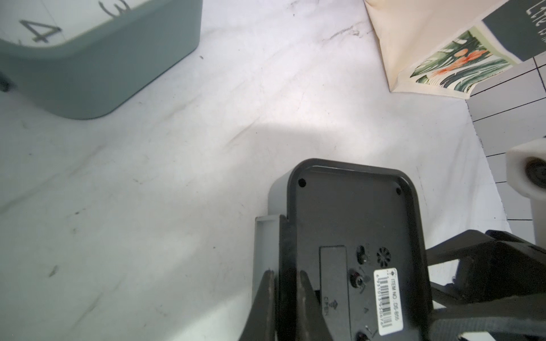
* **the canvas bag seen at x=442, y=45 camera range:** 20.5 centimetres
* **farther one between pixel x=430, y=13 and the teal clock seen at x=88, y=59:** pixel x=430, y=13
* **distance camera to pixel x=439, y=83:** 28.2 centimetres
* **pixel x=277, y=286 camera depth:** 8.2 centimetres
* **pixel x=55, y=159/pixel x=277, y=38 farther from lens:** pixel x=277, y=38
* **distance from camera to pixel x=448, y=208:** 26.0 centimetres
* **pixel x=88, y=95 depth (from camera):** 8.4 centimetres
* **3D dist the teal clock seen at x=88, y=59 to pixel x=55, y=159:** 4.6 centimetres
